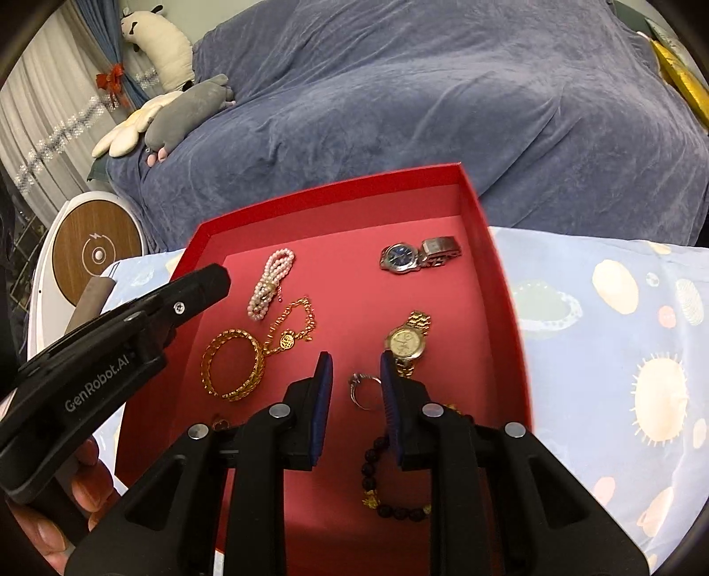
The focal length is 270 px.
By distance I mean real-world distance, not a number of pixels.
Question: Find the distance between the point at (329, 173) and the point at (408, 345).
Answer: About 0.569 m, straight-line.

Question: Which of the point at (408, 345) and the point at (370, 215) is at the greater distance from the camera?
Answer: I think the point at (370, 215).

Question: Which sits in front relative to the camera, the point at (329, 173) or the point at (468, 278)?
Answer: Should be the point at (468, 278).

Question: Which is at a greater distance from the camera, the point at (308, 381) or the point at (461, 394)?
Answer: The point at (461, 394) sits farther back.

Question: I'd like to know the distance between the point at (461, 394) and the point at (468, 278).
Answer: approx 0.077 m

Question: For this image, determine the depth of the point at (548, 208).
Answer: Approximately 0.489 m.

